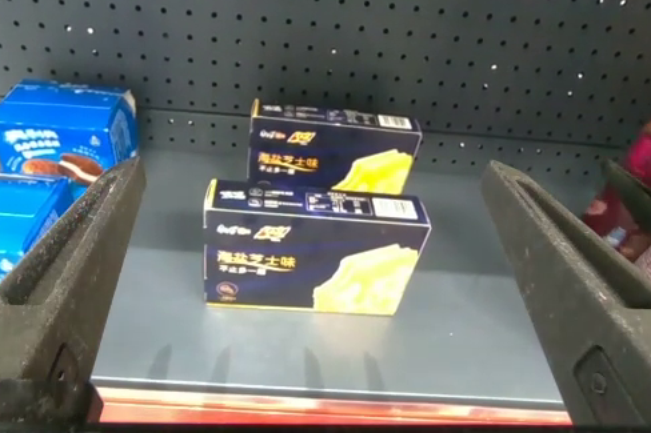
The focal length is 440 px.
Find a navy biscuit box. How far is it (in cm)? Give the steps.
Pixel: (312, 248)
Edges: (205, 241), (418, 257)
Span in the image = √((418 − 205)² + (257 − 241)²) = 214 px
Actual span ≈ 15.8 cm
Distance from the camera = focal length × actual span ÷ span in the image = 440 × 15.8 ÷ 214 = 32.5 cm
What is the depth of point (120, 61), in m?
0.48
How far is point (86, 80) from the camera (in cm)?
49.3
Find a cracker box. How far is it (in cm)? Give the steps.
Pixel: (346, 151)
Edges: (250, 140), (413, 159)
Span in the image = √((413 − 250)² + (159 − 140)²) = 164 px
Actual span ≈ 15.8 cm
Distance from the camera = focal length × actual span ÷ span in the image = 440 × 15.8 ÷ 164 = 42.4 cm
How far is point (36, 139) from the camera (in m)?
0.40
